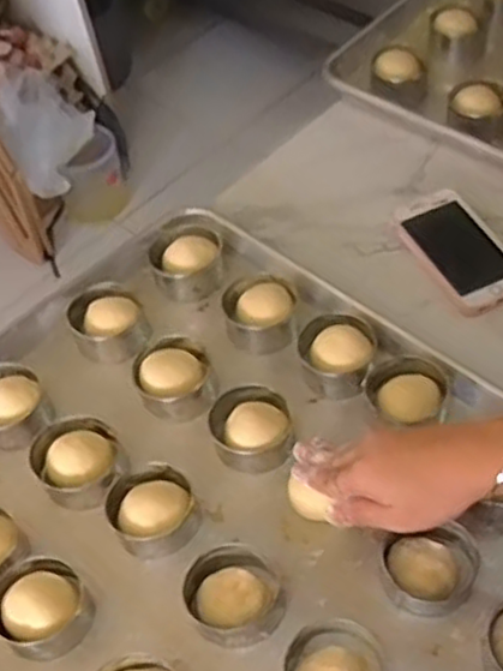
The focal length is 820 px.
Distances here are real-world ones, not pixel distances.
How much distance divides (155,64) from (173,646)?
2.033 metres

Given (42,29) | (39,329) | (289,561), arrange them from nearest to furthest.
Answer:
(289,561), (39,329), (42,29)

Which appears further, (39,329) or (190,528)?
(39,329)

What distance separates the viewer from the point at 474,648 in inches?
19.16

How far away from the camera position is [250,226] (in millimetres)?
780

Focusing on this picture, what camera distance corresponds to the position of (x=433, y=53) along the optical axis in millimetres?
897

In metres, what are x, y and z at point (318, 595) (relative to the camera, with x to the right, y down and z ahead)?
(0.045, 0.174, 0.523)

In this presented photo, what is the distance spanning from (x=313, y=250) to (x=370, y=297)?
3.06 inches

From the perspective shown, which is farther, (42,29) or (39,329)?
(42,29)

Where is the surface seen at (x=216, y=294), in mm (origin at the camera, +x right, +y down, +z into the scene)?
(-28, -31, 730)

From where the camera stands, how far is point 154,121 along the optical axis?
2.386 m

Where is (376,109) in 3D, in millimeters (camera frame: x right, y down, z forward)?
(126, -216, 845)

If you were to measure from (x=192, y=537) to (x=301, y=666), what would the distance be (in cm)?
13.6

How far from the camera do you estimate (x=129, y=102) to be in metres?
2.348

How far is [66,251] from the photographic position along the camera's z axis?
81.49 inches

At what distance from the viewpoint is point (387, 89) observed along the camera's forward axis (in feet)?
2.768

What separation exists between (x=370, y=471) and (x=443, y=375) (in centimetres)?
15.3

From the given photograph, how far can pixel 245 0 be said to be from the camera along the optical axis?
7.335 feet

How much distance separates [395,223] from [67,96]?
4.921 ft

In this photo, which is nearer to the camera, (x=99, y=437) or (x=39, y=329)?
(x=99, y=437)

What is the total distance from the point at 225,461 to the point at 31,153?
1460 mm

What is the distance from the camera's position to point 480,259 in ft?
2.332

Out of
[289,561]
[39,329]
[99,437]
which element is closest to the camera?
[289,561]
